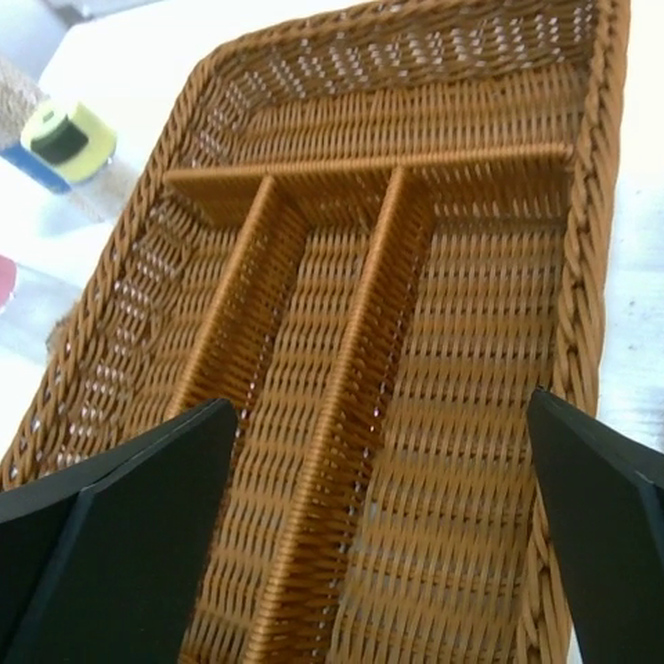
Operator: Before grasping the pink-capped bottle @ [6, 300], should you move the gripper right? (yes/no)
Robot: no
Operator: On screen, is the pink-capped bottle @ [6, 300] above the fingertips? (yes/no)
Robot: yes
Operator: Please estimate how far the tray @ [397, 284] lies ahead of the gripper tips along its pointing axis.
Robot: 11.7 centimetres
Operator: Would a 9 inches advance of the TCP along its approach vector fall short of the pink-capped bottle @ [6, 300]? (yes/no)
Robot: no
